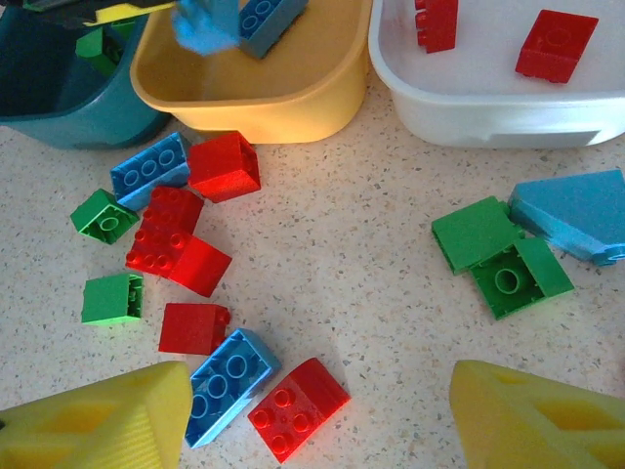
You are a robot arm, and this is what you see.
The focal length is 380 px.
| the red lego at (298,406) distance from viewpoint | 20.5 cm. |
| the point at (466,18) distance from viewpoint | 27.3 cm. |
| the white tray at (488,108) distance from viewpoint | 18.4 cm. |
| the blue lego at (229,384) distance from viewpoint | 21.8 cm. |
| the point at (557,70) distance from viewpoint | 23.0 cm. |
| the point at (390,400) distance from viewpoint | 21.2 cm. |
